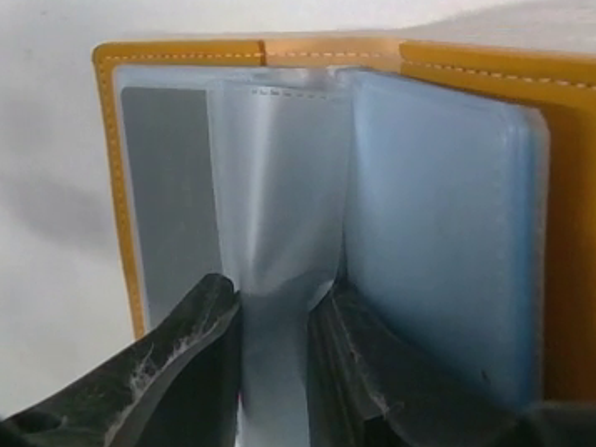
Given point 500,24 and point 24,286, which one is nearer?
point 500,24

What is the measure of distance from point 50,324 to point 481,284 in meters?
0.206

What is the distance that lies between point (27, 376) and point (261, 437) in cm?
18.7

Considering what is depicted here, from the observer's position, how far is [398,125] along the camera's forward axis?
0.112 m

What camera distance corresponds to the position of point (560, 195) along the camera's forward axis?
0.336ft

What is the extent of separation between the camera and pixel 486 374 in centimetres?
10.3

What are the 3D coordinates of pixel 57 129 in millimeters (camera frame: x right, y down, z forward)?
(-76, -30, 227)

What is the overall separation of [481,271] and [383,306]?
24mm

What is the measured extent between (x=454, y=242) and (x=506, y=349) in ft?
0.054

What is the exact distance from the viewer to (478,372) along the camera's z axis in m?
0.104

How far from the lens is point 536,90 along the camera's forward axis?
4.04 inches

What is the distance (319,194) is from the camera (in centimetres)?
12.7

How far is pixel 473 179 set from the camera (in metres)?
0.099

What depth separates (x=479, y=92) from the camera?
0.112 metres

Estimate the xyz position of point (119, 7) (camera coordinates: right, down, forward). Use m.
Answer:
(-0.047, -0.057, 0.188)

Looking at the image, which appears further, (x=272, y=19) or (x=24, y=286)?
(x=24, y=286)

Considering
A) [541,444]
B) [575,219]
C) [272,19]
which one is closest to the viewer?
[541,444]

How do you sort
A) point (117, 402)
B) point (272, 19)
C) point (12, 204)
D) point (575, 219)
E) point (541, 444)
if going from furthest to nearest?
1. point (12, 204)
2. point (272, 19)
3. point (575, 219)
4. point (117, 402)
5. point (541, 444)

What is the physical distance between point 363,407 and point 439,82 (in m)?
0.060

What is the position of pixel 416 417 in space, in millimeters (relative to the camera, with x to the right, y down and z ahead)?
(13, 21, 77)

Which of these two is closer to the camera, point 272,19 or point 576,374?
point 576,374

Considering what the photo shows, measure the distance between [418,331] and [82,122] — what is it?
140 mm

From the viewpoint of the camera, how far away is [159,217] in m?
0.161
